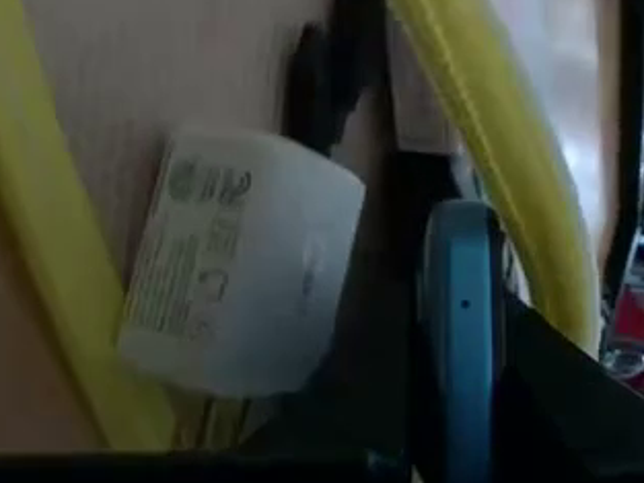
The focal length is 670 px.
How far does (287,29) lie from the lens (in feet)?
0.503

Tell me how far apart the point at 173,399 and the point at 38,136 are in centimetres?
5.6

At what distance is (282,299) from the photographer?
120mm

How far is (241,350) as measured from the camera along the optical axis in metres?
0.115

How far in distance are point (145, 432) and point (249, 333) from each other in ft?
0.096

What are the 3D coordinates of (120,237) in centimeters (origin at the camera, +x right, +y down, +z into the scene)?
(-3.7, -0.1, 12.6)

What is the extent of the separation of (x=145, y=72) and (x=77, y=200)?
0.028 meters

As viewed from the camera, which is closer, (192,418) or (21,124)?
(21,124)

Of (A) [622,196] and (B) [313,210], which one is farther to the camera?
(A) [622,196]

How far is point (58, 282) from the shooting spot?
11.0 cm

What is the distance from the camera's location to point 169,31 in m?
0.125

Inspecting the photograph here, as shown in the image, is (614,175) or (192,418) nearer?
(192,418)

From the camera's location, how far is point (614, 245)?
63.3 centimetres

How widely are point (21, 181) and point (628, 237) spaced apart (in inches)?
24.95

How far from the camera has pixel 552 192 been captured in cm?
8.5

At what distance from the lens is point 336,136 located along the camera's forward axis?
0.176 m

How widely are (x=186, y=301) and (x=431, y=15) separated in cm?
6.5

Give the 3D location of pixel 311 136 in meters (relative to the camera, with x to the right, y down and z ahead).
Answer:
(-0.002, -0.026, 0.167)

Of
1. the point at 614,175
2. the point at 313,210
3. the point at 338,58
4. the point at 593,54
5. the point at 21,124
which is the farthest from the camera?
the point at 614,175

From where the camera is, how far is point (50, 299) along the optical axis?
112 mm

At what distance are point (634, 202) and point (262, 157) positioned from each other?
591 mm

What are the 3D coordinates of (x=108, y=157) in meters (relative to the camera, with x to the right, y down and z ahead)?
(-0.038, -0.015, 0.121)

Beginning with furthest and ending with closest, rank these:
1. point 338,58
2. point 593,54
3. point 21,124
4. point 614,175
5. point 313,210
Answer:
point 614,175 → point 593,54 → point 338,58 → point 313,210 → point 21,124
